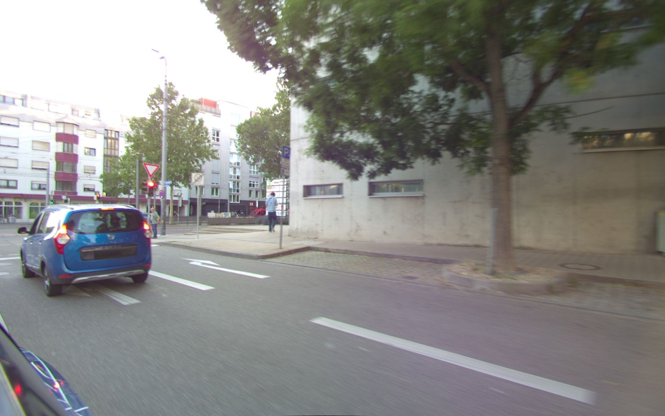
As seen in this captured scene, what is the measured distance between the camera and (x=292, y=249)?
38.8 ft

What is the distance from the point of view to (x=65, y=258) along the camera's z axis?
19.6ft

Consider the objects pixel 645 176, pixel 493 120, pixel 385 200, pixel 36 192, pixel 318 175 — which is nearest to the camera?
pixel 493 120

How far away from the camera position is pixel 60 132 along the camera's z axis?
50599 mm

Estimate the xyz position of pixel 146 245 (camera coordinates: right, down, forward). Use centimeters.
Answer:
(-362, 76, 692)

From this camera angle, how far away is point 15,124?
4724cm

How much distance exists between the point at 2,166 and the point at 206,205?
30063 mm

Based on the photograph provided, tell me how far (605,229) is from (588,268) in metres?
2.76

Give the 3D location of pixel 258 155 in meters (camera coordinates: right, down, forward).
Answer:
(-10.19, -7.29, 50.96)

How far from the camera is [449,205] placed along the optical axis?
36.7 feet

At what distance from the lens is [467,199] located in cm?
1097

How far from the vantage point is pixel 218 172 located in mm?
70063

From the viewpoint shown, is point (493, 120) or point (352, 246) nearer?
point (493, 120)

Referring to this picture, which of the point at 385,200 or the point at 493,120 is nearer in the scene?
the point at 493,120

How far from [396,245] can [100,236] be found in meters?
8.57

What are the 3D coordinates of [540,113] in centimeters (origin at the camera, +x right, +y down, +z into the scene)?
(378, -160, 611)

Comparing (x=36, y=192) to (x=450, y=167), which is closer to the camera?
(x=450, y=167)

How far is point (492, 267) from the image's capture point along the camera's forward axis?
22.6 feet

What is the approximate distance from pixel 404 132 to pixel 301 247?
5.30 m

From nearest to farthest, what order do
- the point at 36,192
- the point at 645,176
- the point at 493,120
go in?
the point at 493,120 < the point at 645,176 < the point at 36,192

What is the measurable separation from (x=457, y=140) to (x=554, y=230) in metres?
4.13

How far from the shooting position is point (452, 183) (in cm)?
1114

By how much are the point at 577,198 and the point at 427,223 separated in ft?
13.7
